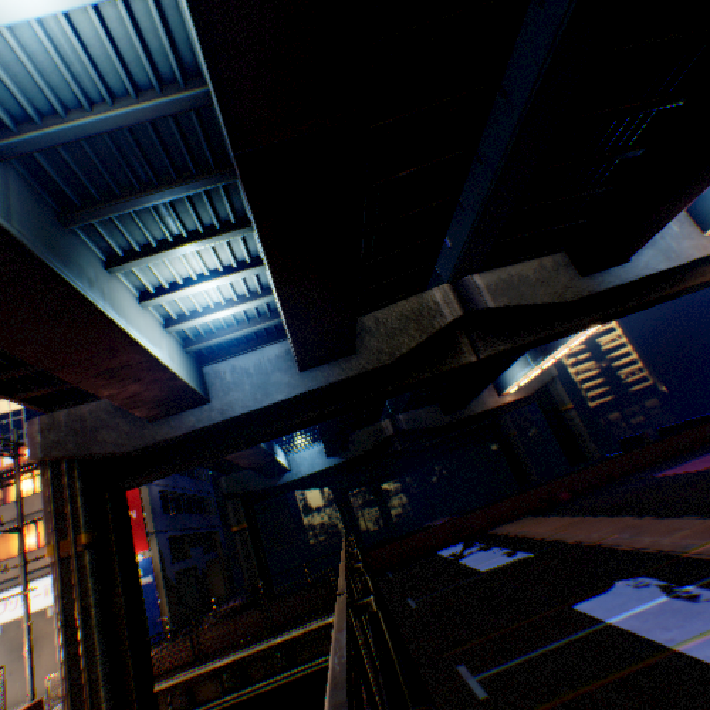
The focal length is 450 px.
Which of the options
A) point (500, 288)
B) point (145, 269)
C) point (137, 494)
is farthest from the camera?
point (137, 494)

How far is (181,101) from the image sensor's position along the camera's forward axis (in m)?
6.46

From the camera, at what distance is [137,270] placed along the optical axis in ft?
33.5

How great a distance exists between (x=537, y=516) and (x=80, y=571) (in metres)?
17.3

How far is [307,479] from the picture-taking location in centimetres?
4162

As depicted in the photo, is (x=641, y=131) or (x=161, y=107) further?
(x=641, y=131)

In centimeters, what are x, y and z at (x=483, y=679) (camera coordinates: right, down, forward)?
(179, 456, 697)

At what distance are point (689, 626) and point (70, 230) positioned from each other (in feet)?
37.2

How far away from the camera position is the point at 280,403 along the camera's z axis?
16.2m

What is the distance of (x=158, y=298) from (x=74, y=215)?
11.7ft

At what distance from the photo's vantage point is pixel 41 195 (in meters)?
7.32

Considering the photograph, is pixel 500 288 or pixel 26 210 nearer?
pixel 26 210

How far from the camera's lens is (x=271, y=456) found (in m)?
30.8

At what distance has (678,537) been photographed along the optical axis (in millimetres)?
10270

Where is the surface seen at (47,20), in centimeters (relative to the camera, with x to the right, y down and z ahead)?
(-388, -422, 519)

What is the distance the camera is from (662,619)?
6816 millimetres

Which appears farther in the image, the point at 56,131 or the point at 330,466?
the point at 330,466

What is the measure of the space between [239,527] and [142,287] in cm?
3293

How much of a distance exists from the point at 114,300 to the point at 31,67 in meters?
4.73

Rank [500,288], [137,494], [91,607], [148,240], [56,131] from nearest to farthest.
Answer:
[56,131], [148,240], [91,607], [500,288], [137,494]

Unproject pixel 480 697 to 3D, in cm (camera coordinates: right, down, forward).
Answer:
(162, 447, 646)

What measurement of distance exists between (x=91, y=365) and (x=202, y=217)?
14.6ft

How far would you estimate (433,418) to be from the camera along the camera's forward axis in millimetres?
42233
